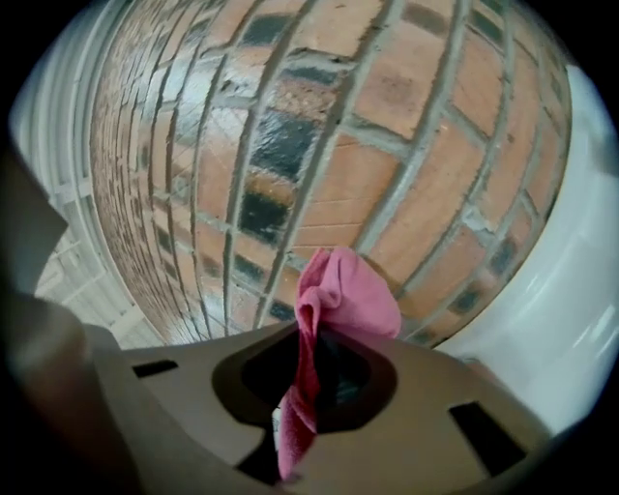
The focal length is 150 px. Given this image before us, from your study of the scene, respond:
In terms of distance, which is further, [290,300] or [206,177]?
[290,300]

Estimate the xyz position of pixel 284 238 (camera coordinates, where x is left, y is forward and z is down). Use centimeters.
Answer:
(2.2, 13.6, -0.6)

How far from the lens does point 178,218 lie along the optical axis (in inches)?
6.43

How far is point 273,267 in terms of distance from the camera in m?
0.15

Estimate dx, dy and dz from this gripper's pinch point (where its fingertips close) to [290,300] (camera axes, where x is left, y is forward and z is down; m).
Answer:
(0.015, 0.065, 0.015)

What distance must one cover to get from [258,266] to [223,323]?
215mm

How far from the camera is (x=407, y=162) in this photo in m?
0.09

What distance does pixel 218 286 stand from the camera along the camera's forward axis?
202mm

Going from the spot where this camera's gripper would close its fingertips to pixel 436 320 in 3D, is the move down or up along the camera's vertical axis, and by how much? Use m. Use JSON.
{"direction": "down", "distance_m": 0.042}

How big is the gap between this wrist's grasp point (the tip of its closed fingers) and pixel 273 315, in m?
0.11

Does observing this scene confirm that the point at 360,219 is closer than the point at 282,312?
Yes

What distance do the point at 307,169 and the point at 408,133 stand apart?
0.08 m

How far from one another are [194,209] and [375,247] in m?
0.20

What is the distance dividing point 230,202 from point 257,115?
3.30 inches

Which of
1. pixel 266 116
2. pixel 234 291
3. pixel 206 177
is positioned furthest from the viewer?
pixel 234 291

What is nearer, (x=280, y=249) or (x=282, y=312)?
(x=280, y=249)

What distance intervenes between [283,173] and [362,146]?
2.49 inches

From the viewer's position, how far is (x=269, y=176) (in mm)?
114

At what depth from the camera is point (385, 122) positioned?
0.254ft

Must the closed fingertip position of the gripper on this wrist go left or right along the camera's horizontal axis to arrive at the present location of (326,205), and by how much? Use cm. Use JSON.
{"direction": "right", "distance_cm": 2.1}

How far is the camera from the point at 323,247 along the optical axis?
0.429 ft

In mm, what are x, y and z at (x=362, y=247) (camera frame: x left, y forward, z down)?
(-47, 122, 3)

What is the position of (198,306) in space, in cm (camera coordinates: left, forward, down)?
(24.5, 26.6, 13.8)

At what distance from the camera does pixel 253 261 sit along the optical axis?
0.16 m

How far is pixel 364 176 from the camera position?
9.8cm

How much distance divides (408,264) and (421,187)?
68mm

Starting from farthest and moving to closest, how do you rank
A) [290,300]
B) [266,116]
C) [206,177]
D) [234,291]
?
[234,291], [290,300], [206,177], [266,116]
